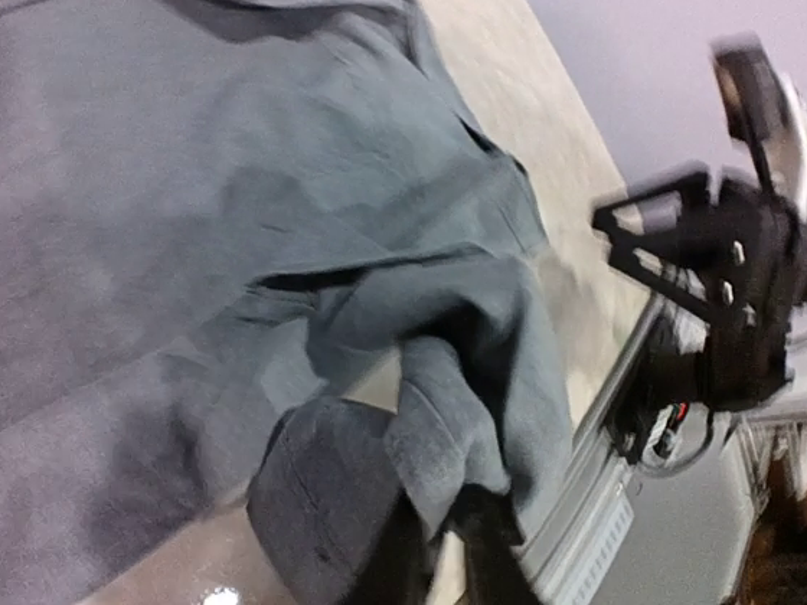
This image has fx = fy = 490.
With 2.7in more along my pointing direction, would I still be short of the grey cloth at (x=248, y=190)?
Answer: Yes.
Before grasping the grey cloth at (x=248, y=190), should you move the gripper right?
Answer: No.
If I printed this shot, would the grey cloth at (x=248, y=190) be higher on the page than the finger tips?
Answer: Yes.
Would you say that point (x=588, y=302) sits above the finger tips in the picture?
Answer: Yes.
